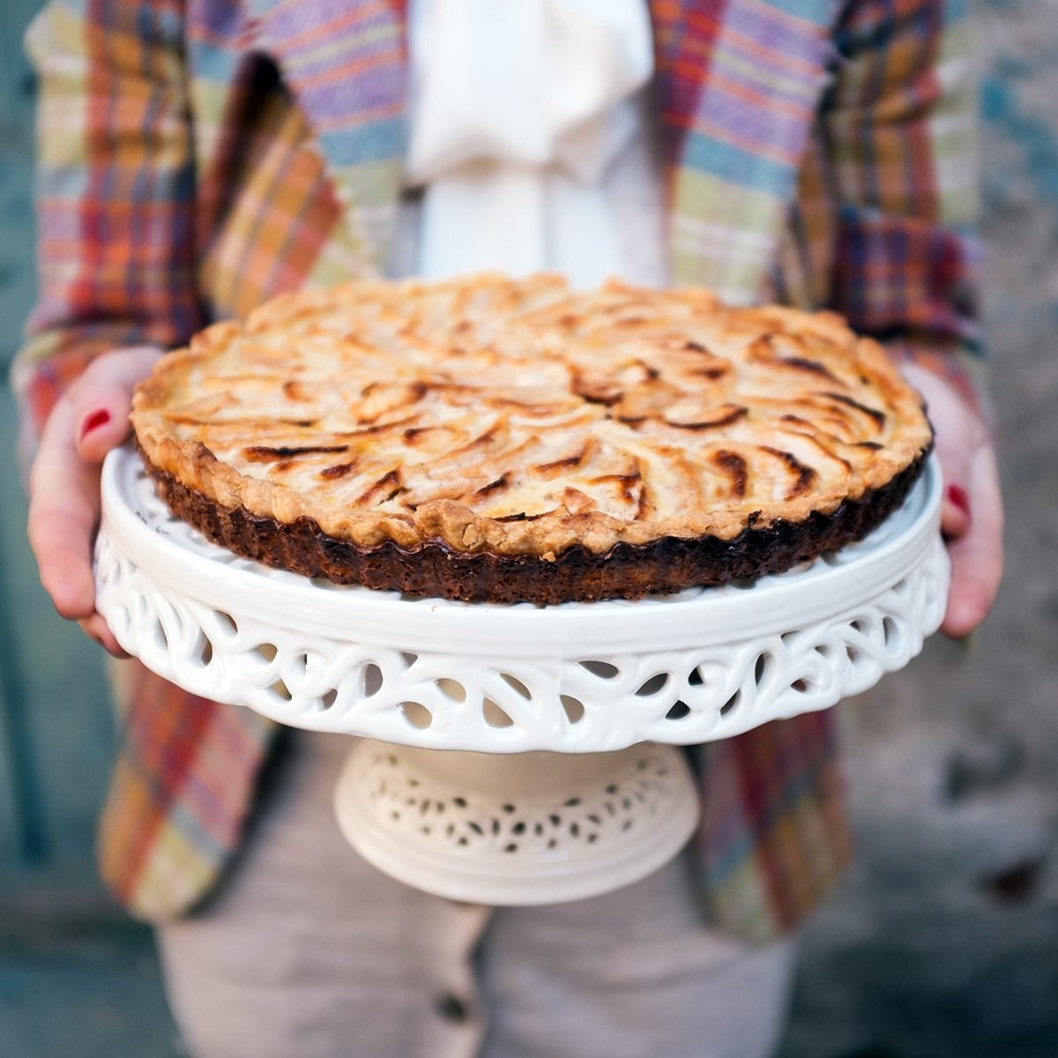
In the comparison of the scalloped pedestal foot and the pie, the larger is the pie.
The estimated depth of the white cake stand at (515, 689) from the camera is 61.2 cm.
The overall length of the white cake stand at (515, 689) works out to 25.7 cm.
